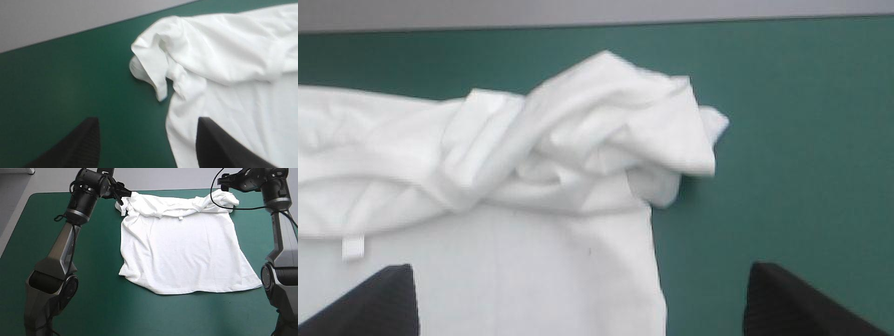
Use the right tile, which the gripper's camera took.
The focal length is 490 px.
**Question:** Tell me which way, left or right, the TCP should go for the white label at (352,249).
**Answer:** left

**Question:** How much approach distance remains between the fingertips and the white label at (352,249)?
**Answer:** ~21.4 cm

